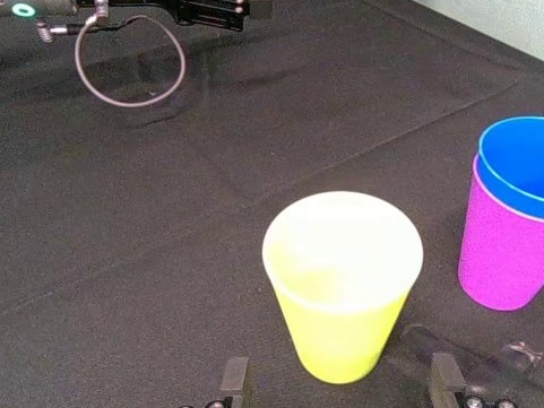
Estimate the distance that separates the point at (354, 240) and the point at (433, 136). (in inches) 7.9 inches
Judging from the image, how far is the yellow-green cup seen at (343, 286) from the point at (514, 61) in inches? 14.3 inches
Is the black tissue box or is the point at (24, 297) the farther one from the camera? This image doesn't seem to have a black tissue box in it.
